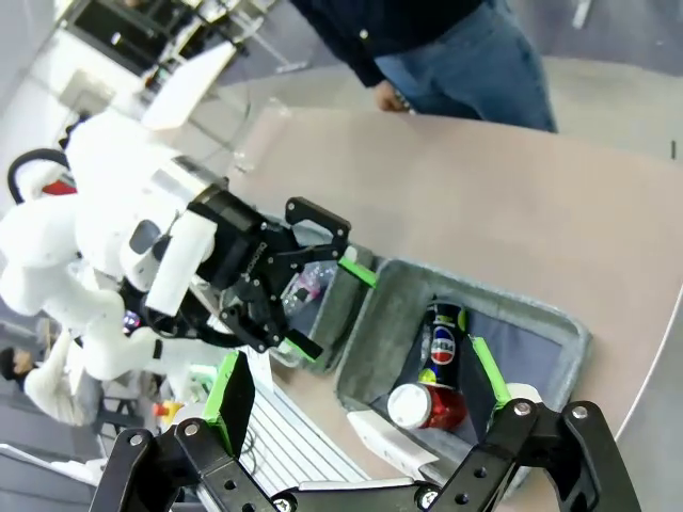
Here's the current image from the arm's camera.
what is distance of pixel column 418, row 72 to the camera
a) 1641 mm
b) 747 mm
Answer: b
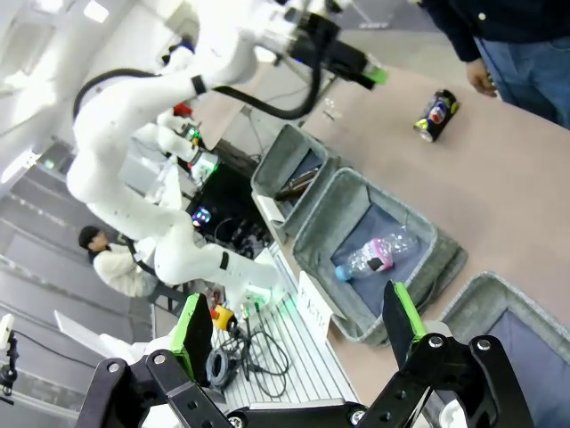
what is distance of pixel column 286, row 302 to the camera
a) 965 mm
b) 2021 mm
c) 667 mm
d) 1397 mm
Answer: a
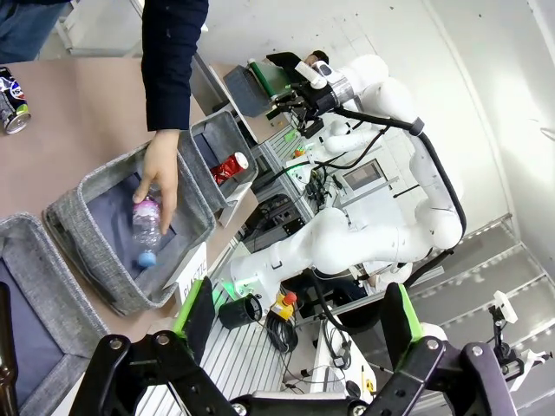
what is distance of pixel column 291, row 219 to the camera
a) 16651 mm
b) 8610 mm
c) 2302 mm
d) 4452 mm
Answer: c
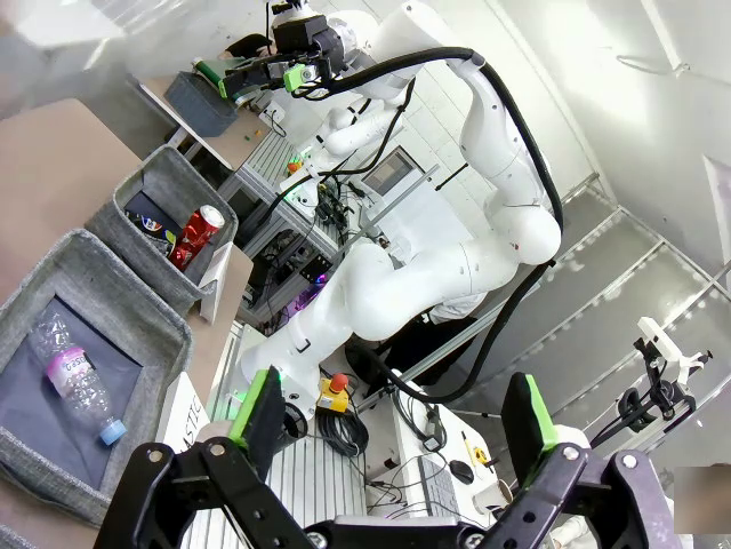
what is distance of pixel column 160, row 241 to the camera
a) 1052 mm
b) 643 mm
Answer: b
